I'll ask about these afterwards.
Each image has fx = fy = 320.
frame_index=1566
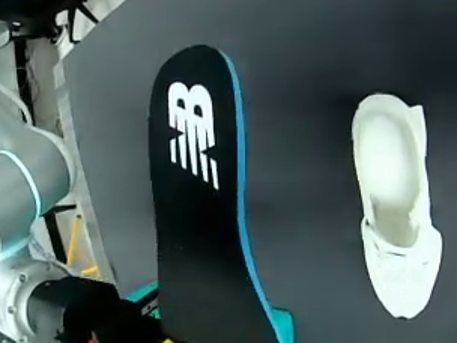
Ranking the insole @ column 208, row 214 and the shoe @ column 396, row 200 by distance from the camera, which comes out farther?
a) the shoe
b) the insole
a) the shoe
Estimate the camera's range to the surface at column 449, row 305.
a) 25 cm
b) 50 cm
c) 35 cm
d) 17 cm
c) 35 cm
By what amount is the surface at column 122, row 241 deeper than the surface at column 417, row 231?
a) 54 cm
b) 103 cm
a) 54 cm
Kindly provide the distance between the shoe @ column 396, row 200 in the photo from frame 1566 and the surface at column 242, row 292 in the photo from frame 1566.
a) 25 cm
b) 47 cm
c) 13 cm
a) 25 cm
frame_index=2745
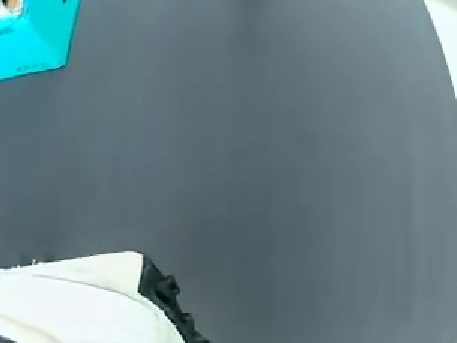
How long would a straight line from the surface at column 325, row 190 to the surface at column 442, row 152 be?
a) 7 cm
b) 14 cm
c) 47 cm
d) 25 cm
d) 25 cm
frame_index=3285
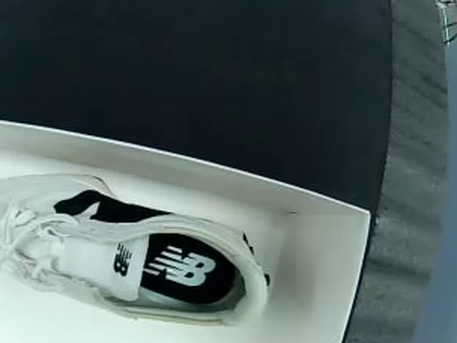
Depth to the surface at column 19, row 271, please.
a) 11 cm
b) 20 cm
b) 20 cm
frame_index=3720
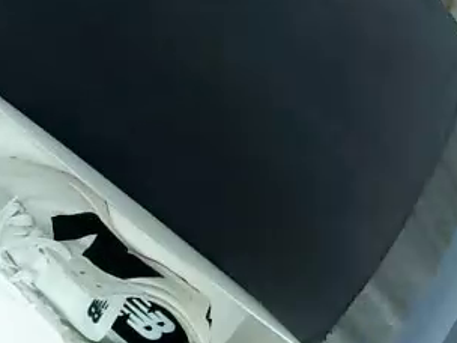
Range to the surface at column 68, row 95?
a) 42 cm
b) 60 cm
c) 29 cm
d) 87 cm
c) 29 cm
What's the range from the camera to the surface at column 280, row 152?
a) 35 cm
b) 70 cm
a) 35 cm
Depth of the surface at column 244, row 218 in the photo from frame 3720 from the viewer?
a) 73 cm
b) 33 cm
b) 33 cm
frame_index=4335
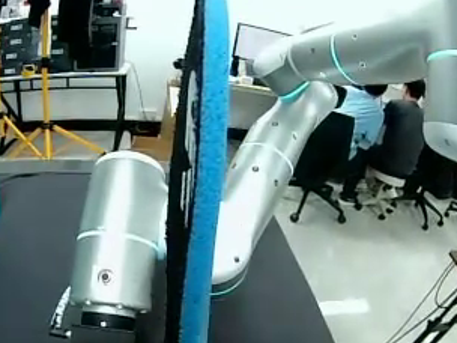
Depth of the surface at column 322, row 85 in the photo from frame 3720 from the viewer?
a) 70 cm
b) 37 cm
b) 37 cm
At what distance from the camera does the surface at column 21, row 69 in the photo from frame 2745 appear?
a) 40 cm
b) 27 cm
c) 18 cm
a) 40 cm
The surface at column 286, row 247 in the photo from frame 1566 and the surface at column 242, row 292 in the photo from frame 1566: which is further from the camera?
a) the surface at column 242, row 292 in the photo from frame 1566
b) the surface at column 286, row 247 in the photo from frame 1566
b) the surface at column 286, row 247 in the photo from frame 1566
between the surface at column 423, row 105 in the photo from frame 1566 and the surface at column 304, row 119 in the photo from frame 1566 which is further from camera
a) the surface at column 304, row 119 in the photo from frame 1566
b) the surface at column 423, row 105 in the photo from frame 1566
a) the surface at column 304, row 119 in the photo from frame 1566
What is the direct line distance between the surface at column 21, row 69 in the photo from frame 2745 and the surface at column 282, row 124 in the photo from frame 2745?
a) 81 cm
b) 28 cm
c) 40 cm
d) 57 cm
c) 40 cm
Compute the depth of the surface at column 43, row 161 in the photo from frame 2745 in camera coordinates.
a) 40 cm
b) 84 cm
a) 40 cm
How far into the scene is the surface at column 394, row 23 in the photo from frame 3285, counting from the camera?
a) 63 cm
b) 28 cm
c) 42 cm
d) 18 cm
c) 42 cm
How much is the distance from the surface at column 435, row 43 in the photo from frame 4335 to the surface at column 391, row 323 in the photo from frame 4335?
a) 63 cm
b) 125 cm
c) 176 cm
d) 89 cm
c) 176 cm
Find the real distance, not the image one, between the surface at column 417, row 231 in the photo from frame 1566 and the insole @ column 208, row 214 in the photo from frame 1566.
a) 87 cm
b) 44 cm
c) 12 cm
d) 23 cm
d) 23 cm
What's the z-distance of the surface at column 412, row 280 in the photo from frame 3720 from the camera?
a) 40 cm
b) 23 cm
a) 40 cm
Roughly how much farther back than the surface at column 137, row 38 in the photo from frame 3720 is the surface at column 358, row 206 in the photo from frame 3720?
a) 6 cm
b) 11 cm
a) 6 cm
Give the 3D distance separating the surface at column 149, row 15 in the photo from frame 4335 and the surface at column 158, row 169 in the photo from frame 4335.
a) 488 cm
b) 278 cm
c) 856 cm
b) 278 cm
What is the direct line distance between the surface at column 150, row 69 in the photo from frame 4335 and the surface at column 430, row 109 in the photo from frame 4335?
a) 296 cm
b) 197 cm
a) 296 cm
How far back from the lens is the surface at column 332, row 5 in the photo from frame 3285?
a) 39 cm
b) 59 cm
a) 39 cm
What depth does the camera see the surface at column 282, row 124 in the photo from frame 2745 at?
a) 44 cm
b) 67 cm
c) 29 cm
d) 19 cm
a) 44 cm
